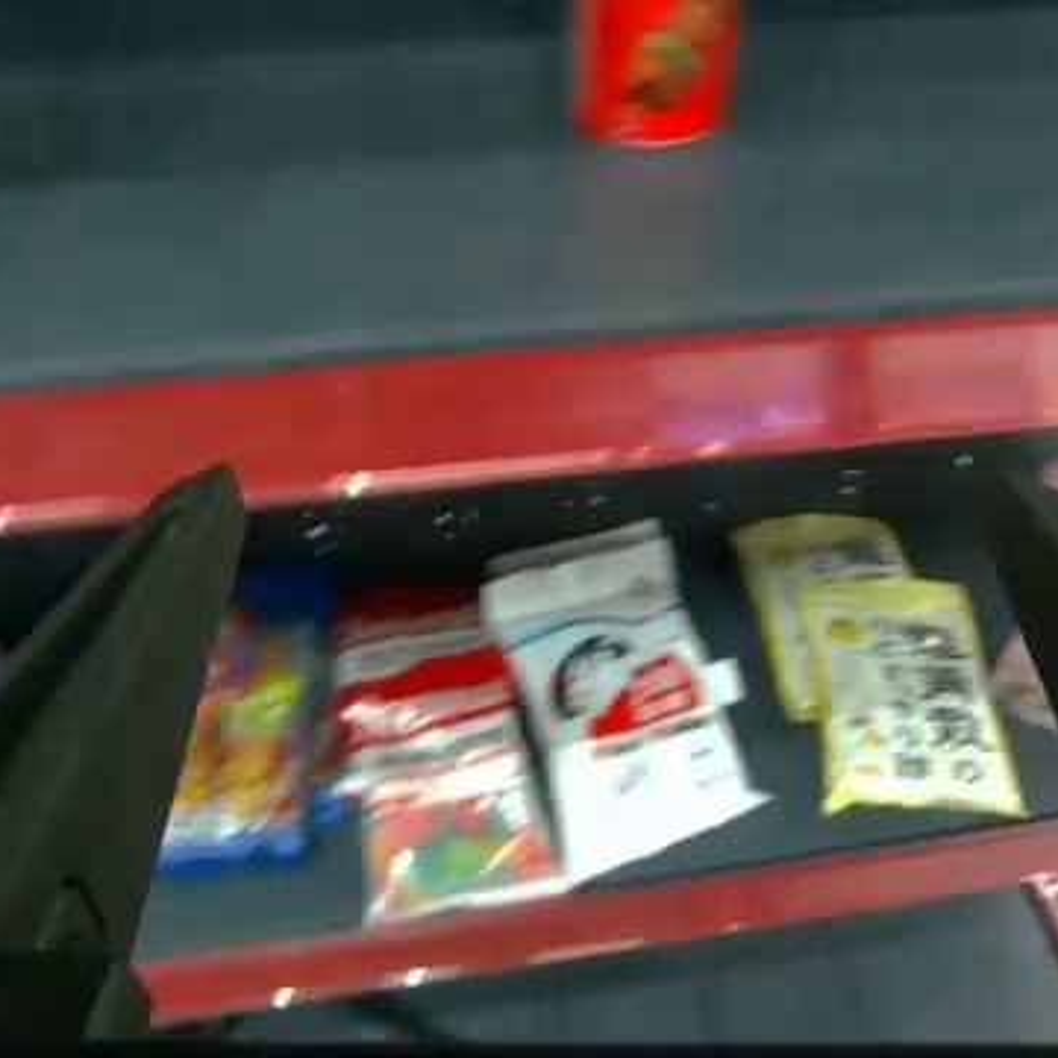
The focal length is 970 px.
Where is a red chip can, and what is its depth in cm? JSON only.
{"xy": [656, 45], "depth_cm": 37.9}
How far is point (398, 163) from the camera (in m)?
0.397
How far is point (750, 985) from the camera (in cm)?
93.4
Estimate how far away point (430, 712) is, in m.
0.638
